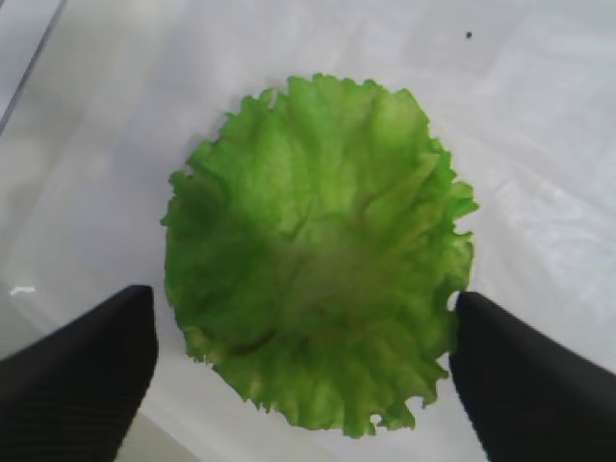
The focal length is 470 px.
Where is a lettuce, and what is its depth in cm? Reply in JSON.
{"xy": [318, 257], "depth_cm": 16.0}
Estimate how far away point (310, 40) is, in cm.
17.4
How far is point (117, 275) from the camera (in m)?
0.198
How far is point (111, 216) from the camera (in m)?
0.197
